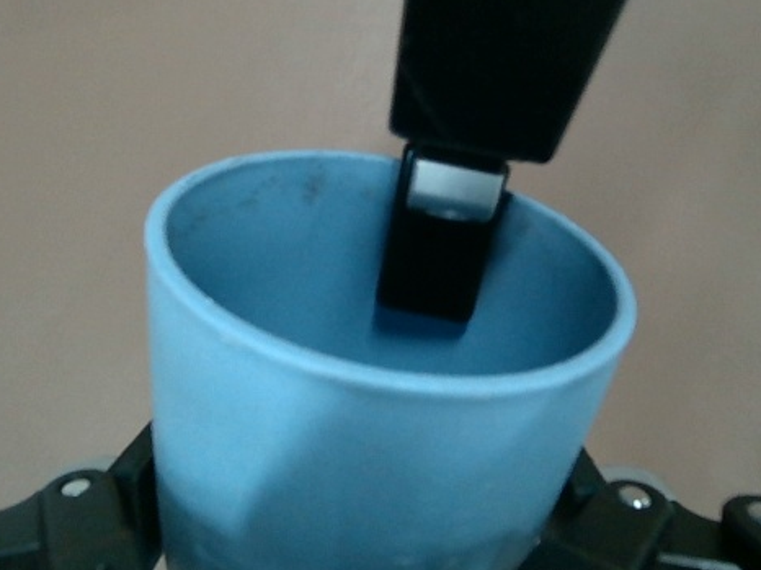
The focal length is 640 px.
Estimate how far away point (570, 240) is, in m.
0.144
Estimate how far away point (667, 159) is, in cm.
58.9
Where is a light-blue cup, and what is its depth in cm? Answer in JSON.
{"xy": [337, 443], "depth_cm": 9.6}
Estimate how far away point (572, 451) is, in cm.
11.9
